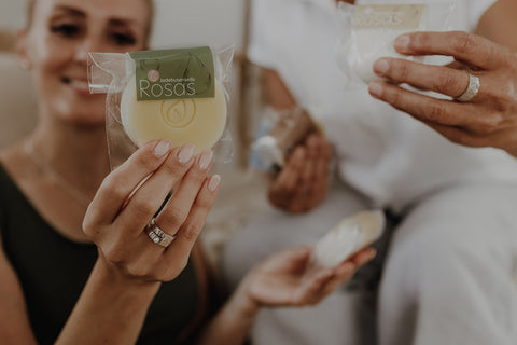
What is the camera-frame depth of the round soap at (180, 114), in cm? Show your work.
Edges: (120, 115), (227, 115)
Real size parallel to the image plane: about 10.6 cm
Size in pixels = 227 - 120 = 107 px
Focal length: about 400 px
Depth = focal length * real size / size in pixels = 400 * 10.6 / 107 = 39.6 cm
